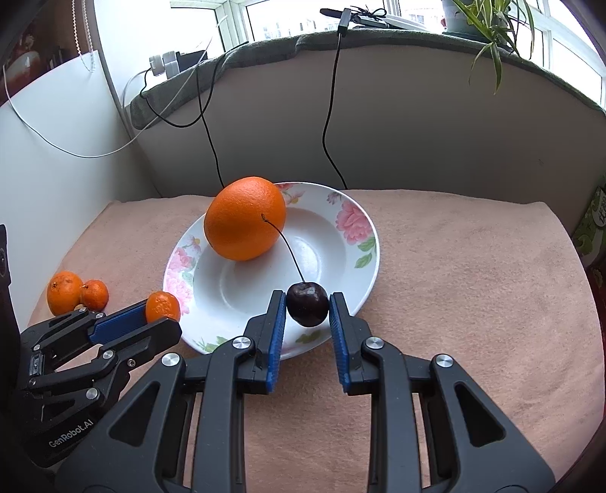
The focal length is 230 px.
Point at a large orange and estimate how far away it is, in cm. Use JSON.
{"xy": [236, 231], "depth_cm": 17.1}
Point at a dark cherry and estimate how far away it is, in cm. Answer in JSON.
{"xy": [306, 298], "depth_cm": 11.4}
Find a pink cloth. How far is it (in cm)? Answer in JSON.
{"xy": [480, 281], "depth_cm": 15.2}
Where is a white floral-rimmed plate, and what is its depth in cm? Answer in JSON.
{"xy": [333, 240], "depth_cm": 19.5}
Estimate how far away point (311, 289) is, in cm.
11.8
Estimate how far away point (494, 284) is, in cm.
14.6
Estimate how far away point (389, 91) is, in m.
0.275
